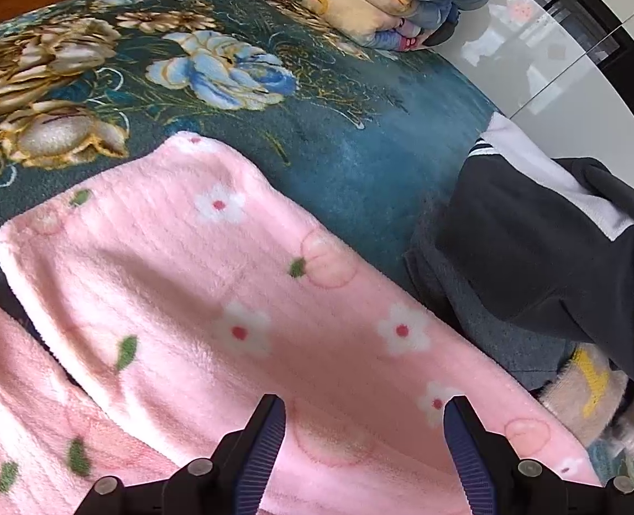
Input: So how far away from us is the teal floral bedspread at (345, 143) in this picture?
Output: About 35.8 cm from the camera.
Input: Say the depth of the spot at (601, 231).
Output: 18.4 cm from the camera.
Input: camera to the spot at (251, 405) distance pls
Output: 12.9 cm from the camera.
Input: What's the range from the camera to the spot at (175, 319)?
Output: About 14.3 cm.
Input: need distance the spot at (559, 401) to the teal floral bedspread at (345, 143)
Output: Just about 32.5 cm.
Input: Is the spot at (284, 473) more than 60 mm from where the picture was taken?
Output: yes
